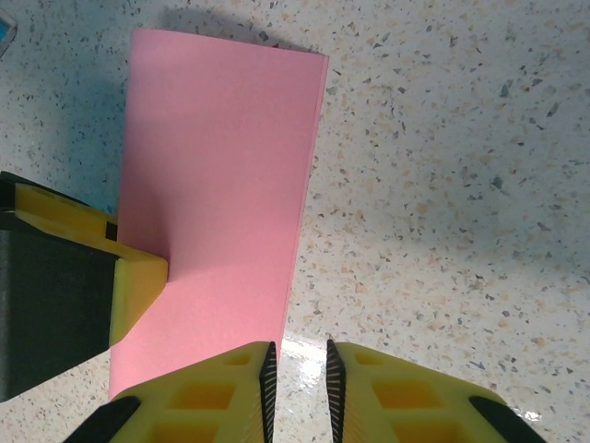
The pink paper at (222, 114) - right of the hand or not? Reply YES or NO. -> NO
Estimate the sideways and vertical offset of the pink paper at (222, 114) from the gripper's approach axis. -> It's 3.4 cm left and 4.6 cm up.
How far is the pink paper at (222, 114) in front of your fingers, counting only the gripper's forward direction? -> 9.3 cm along the approach axis.
